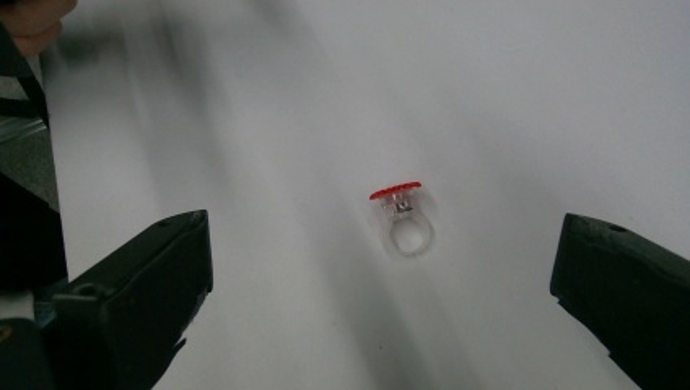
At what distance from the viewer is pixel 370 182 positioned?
0.180m

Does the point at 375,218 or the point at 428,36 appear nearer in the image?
the point at 375,218

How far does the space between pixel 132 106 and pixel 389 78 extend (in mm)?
160

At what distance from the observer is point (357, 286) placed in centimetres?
16.3

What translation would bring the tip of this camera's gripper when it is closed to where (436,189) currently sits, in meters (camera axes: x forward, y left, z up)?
(0.062, -0.037, 0.012)

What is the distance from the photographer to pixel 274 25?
0.751ft

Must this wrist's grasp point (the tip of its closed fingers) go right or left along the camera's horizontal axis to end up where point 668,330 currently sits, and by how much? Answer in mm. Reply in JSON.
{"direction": "right", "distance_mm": 48}

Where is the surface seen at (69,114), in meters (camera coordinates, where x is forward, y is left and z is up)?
(0.226, 0.177, 0.053)

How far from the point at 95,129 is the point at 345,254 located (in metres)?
0.178

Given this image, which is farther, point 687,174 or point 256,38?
point 256,38

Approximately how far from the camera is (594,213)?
160 millimetres

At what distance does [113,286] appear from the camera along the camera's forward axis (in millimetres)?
52

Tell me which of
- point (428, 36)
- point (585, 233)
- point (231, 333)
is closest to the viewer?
point (585, 233)

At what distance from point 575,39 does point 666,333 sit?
18.6 cm

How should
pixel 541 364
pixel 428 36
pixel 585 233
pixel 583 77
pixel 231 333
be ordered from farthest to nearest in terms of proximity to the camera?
pixel 428 36 → pixel 583 77 → pixel 231 333 → pixel 541 364 → pixel 585 233

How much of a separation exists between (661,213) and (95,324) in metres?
0.206

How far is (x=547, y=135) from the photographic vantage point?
17.6 cm

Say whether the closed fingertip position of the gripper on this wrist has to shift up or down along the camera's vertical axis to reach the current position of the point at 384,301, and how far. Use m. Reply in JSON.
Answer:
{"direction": "down", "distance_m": 0.039}

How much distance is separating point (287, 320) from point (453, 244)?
0.276ft

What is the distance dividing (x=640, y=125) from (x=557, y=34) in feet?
0.219

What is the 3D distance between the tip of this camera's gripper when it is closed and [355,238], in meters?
0.060

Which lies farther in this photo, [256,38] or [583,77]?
[256,38]

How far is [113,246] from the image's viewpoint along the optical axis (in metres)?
0.187

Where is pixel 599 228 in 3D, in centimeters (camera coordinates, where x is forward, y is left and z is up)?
(7.6, -5.5, -0.7)

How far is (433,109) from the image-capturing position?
0.625ft

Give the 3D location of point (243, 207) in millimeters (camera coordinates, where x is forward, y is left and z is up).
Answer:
(185, 53, -6)

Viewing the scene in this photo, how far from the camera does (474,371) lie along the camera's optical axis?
0.144 meters
